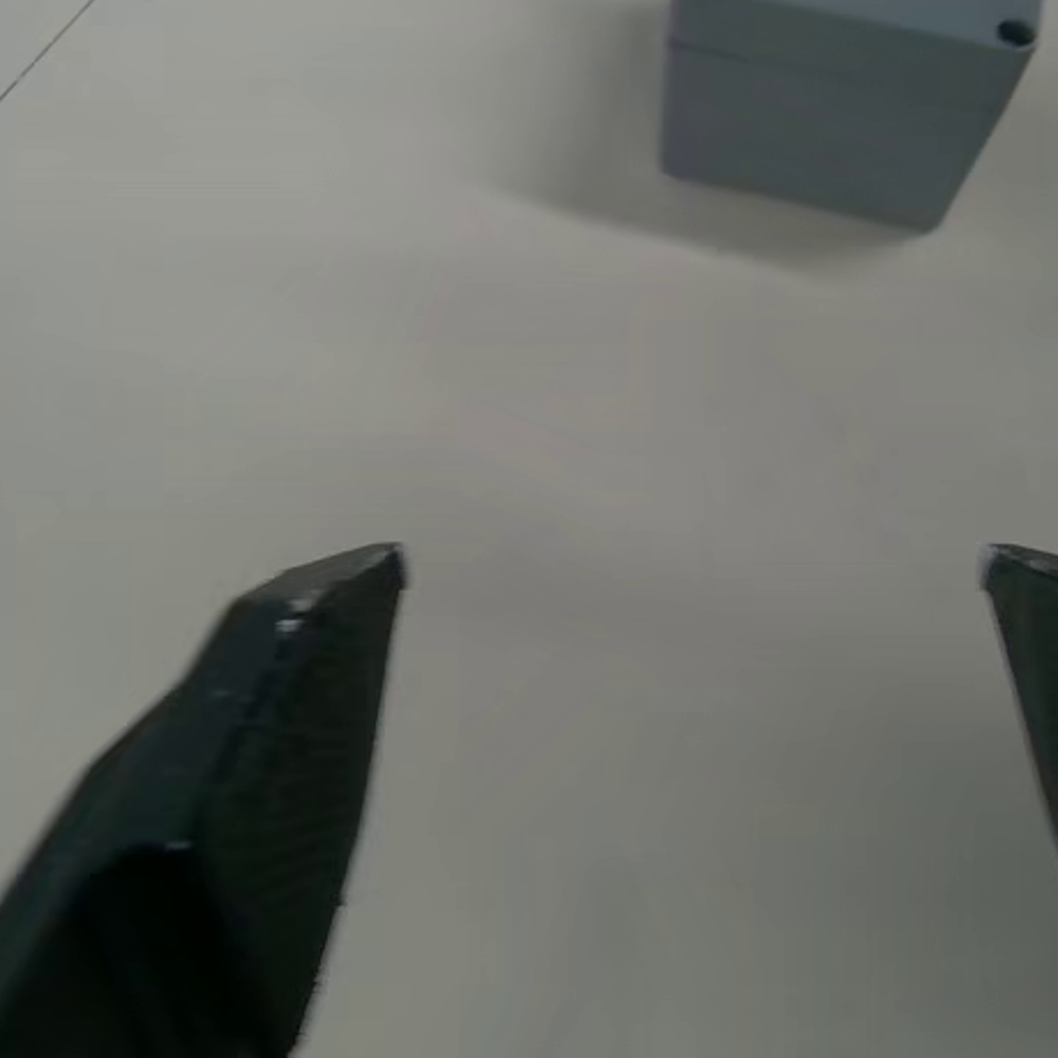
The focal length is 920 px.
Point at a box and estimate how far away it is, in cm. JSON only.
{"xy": [840, 79], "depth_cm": 20.3}
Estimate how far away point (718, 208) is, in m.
0.236
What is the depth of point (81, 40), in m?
0.275
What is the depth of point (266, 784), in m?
0.064
